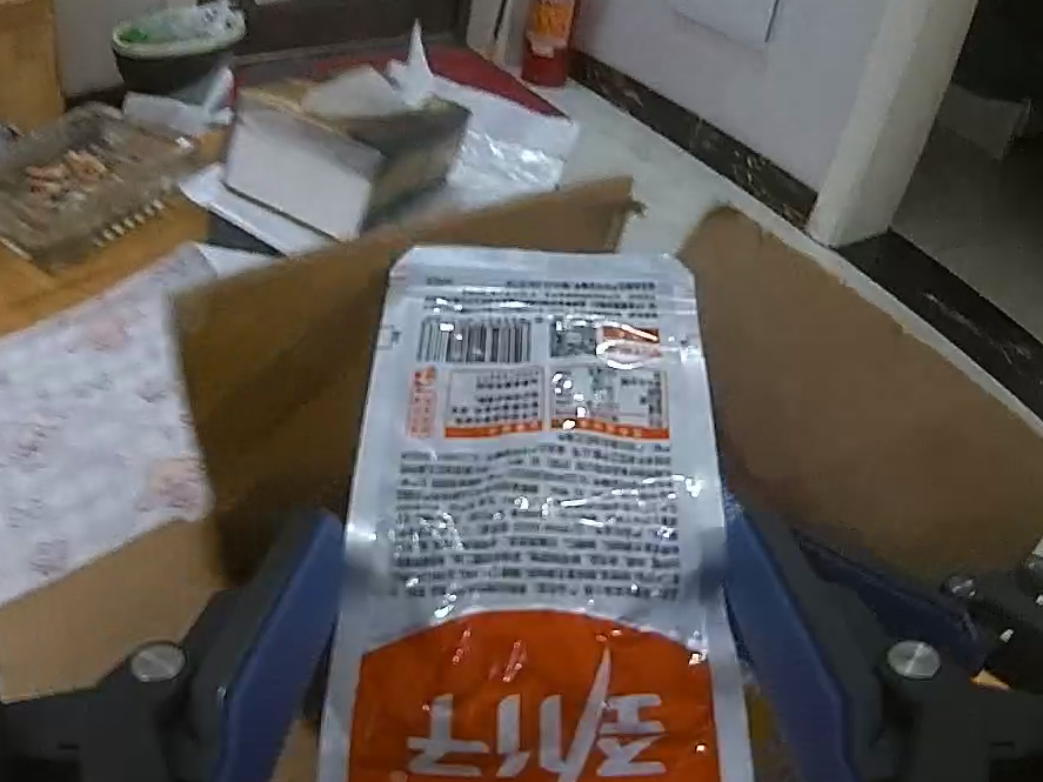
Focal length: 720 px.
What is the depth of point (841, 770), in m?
0.065
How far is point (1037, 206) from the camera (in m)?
2.139
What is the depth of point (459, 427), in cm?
13.5
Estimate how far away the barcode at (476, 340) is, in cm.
14.8
